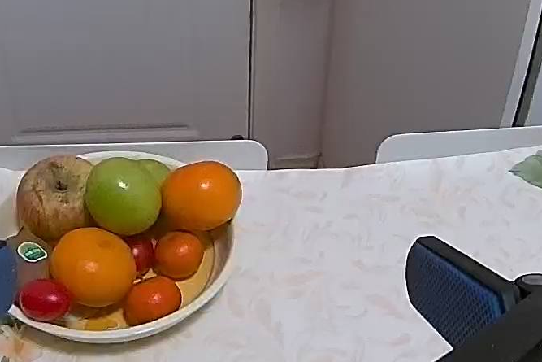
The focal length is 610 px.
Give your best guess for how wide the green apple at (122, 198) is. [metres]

Edge to edge, the green apple at (122, 198) spans 0.052 m.

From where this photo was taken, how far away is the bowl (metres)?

The camera is separated from the bowl by 0.420 m.

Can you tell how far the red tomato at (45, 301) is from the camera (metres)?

The distance from the camera to the red tomato at (45, 301) is 0.358 m.

